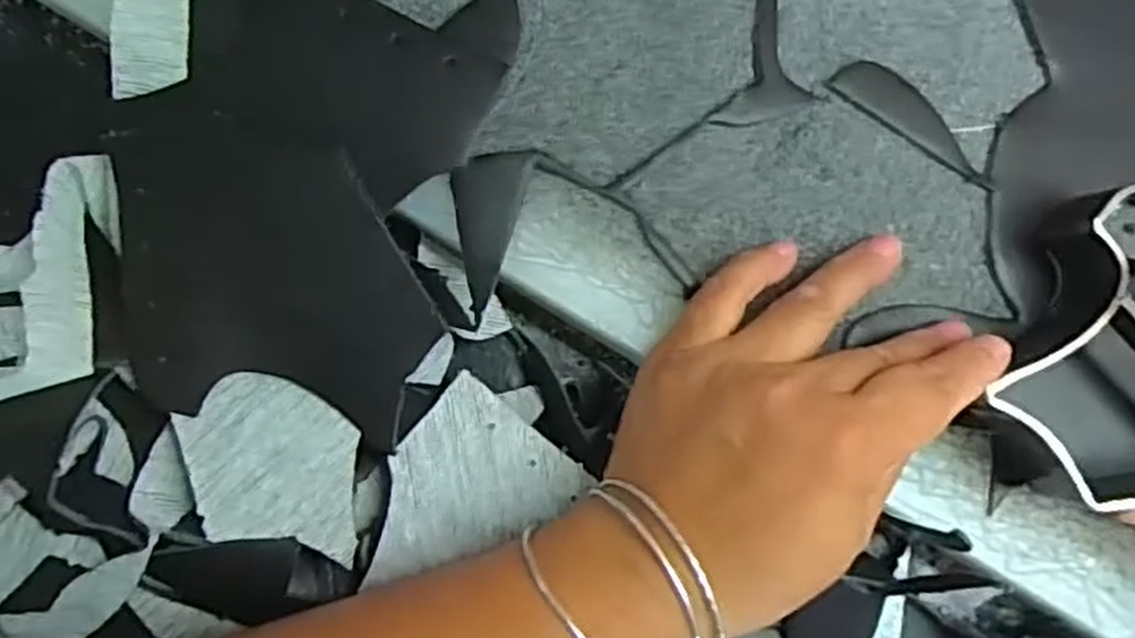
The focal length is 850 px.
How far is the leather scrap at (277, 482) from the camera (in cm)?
29.7
